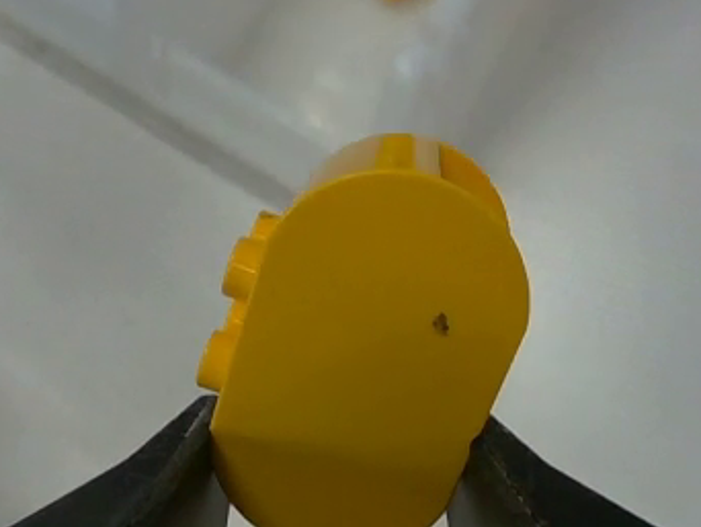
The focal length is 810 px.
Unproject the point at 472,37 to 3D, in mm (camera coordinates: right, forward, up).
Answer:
(43, 293, 80)

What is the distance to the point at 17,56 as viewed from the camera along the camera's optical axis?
0.387 metres

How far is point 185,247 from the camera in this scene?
0.335 meters

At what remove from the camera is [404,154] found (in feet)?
0.387

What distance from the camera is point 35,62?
383 mm

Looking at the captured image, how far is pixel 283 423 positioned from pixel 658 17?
264 mm

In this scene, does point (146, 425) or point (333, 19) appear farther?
point (333, 19)

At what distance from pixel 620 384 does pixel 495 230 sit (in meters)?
0.193

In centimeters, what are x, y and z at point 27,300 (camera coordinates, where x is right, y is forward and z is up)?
(-14.0, 34.5, -1.6)

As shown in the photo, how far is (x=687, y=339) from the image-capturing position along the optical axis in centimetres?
27.9

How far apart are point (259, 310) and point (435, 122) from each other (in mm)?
205

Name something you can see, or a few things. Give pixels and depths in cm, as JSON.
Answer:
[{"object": "tray", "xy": [56, 9], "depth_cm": 33.9}]

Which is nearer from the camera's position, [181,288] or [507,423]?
[507,423]

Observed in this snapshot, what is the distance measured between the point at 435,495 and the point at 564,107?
0.227m

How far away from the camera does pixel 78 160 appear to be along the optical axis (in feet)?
1.184

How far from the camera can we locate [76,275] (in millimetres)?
343

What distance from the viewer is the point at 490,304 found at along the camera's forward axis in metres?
0.110

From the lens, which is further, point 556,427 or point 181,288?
point 181,288
